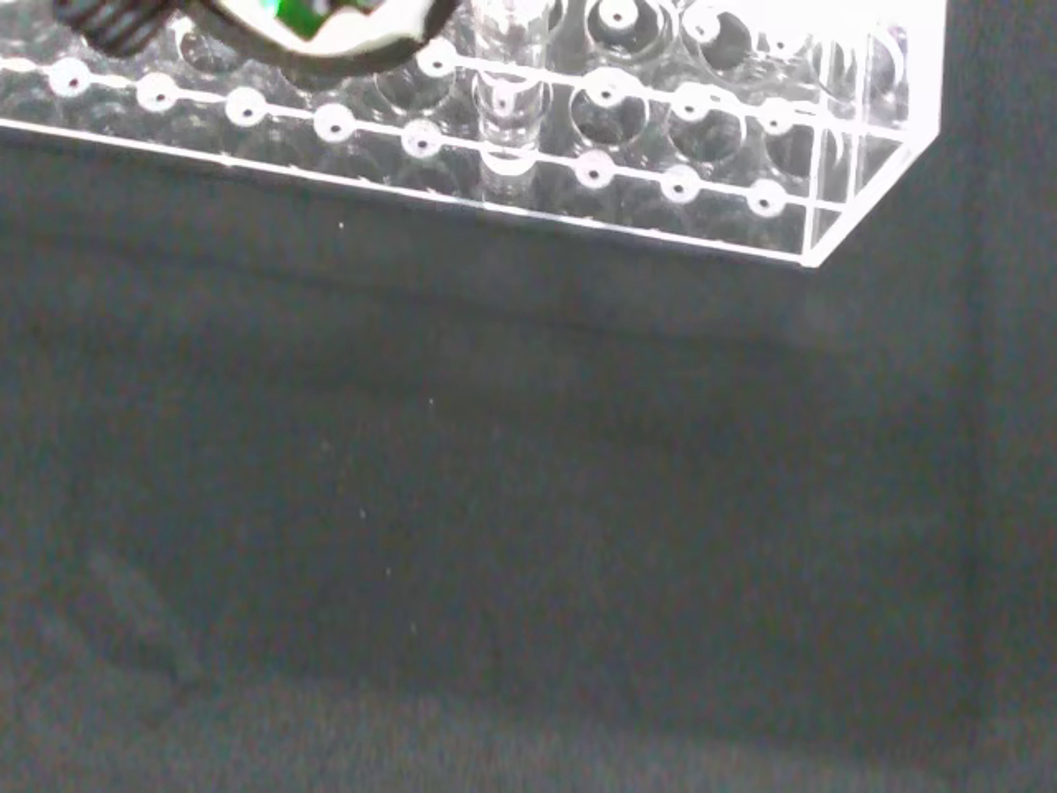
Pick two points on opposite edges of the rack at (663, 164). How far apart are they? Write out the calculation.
Real span ≈ 22.8 cm
Edges: (28, 133), (937, 133)
Apparent span = 937 - 28 = 909 px
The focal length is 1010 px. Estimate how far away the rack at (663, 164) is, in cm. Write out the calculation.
Distance = focal length * real span / apparent span = 1010 * 22.8 / 909 = 25.3 cm
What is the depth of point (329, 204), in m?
0.275
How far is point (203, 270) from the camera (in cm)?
26.8
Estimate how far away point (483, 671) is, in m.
0.248
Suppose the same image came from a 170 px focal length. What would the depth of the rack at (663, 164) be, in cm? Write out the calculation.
Distance = focal length * real span / apparent span = 170 * 22.8 / 909 = 4.3 cm
